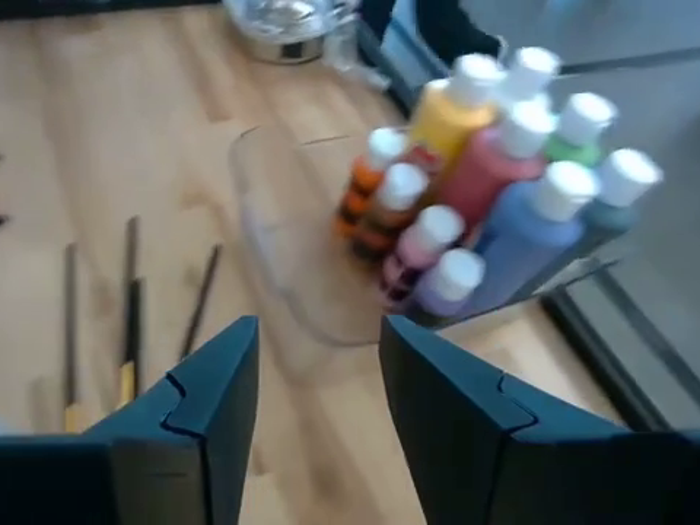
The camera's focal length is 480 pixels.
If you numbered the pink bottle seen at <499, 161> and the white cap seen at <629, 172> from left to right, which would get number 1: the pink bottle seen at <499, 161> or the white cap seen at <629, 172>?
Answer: the pink bottle
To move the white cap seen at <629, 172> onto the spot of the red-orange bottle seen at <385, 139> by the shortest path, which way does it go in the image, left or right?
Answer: left
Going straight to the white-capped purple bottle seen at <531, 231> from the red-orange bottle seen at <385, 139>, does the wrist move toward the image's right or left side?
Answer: right
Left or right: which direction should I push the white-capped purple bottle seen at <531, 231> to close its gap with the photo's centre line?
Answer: left
